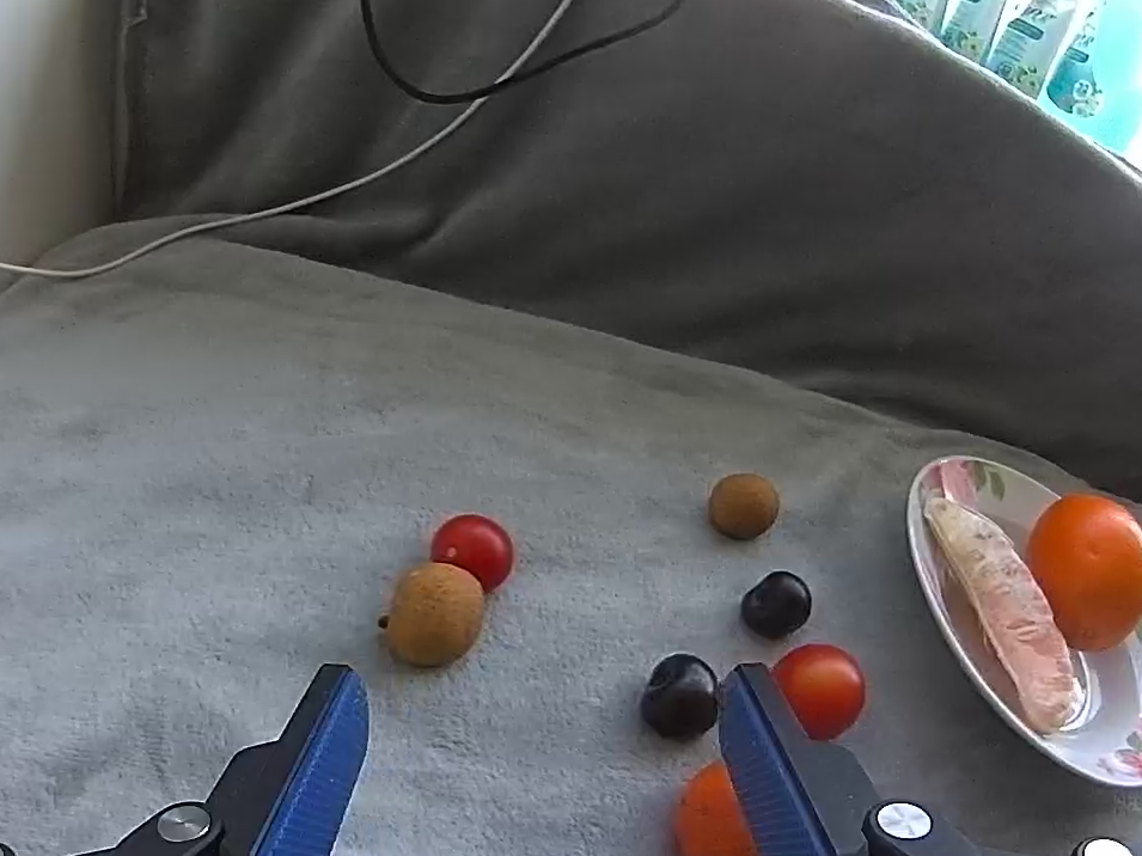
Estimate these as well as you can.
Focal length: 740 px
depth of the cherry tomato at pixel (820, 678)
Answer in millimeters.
208 mm
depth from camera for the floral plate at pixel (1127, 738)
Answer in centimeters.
22.6 cm
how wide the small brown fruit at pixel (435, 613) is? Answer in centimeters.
2.6 cm
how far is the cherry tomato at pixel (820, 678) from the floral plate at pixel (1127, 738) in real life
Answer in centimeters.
17.1 cm
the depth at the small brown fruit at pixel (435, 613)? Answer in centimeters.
19.7 cm
